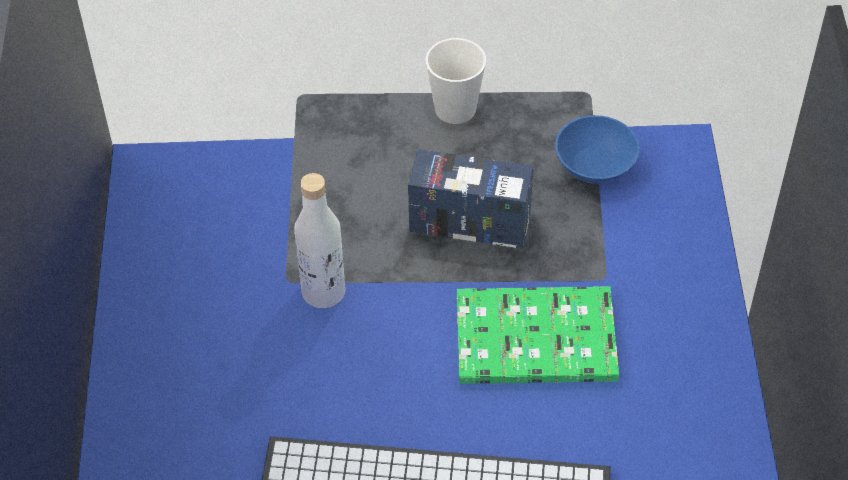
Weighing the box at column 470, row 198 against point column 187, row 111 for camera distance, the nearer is the box at column 470, row 198.
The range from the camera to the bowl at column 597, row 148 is two hundred thirty-nine centimetres.
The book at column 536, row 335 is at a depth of two hundred eighteen centimetres.
